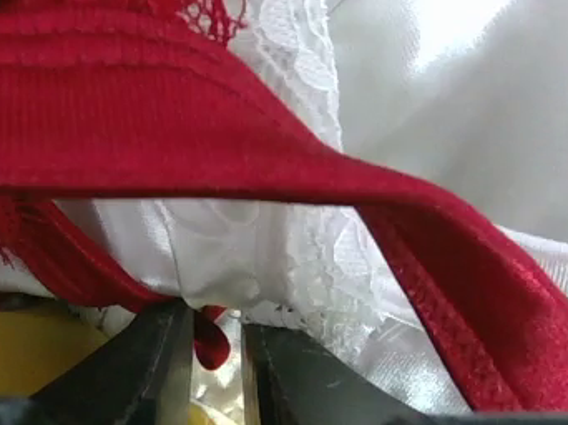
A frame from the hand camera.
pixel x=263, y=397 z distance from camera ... 3.2 inches.
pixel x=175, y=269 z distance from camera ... 4.6 inches.
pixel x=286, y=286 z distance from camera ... 4.3 inches.
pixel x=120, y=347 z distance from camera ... 3.8 inches.
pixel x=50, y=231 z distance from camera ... 4.7 inches.
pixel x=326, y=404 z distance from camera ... 3.0 inches.
